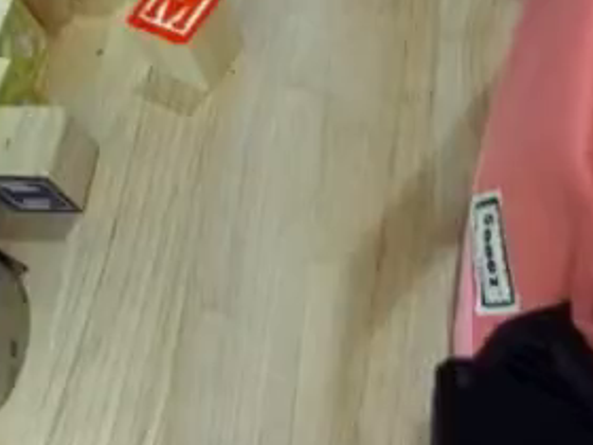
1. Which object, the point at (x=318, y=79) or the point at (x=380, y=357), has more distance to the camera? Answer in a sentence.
Between the point at (x=318, y=79) and the point at (x=380, y=357), the more distant from the lens is the point at (x=318, y=79).
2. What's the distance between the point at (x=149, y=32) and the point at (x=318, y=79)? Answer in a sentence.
A straight line from the point at (x=149, y=32) to the point at (x=318, y=79) would be 6.8 centimetres long.
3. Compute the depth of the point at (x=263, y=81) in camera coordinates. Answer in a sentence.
The photo places the point at (x=263, y=81) at a depth of 33.3 centimetres.
